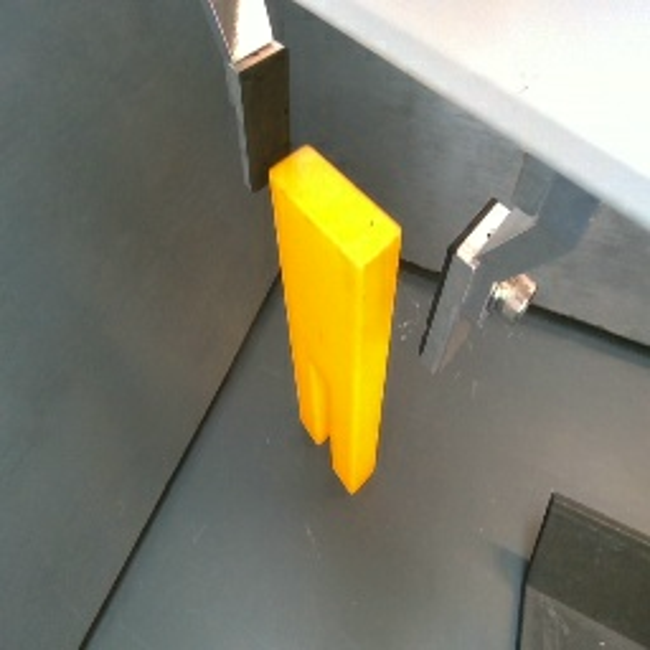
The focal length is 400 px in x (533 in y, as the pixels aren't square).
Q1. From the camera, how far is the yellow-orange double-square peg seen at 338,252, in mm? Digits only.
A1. 131

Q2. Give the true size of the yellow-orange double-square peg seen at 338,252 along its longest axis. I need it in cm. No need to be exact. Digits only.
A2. 15

